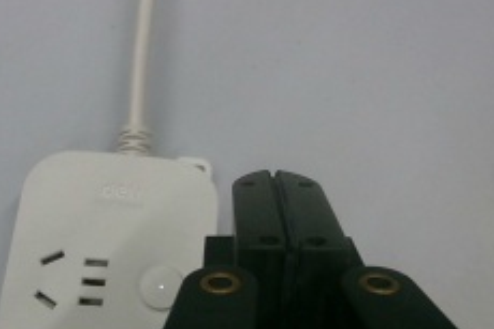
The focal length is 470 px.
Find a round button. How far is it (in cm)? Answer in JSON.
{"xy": [155, 287], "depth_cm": 15.6}
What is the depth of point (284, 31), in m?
0.230
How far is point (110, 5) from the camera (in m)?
0.224
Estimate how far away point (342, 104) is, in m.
0.221
